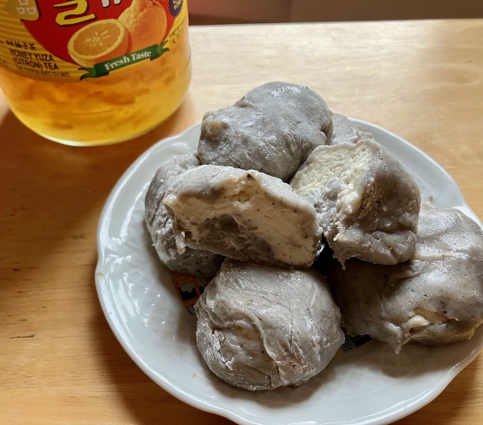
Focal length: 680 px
In this image, the depth of the white cream filling seen at column 250, row 216 is roughly 11 inches.
The estimated distance from the point at column 278, row 307 to the point at column 159, row 261 is 3 inches.
Of the point at column 278, row 307 and the point at column 6, row 297, the camera is closer to the point at column 278, row 307.
In the real scene, the point at column 6, row 297 and the white cream filling seen at column 250, row 216 are separated by 5 inches, point to point.
The mochi with exposed filling seen at column 242, row 216 lies at roughly 11 inches from the camera.
The z-distance from the camera to the point at column 376, row 358 is 12 inches.
